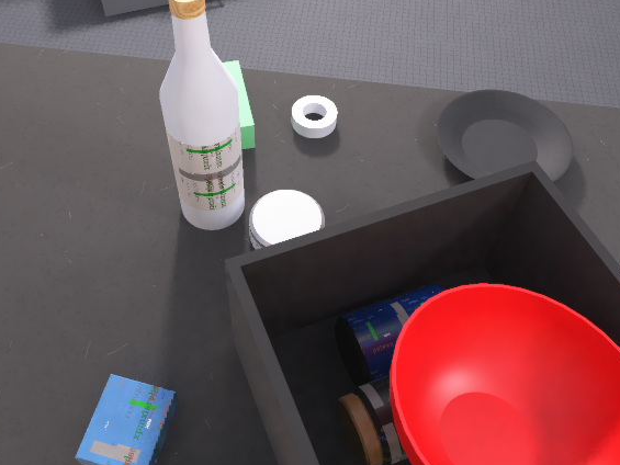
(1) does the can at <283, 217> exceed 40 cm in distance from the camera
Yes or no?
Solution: yes
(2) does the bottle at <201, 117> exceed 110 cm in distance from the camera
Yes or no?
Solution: no
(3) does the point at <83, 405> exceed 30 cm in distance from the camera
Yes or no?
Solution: yes
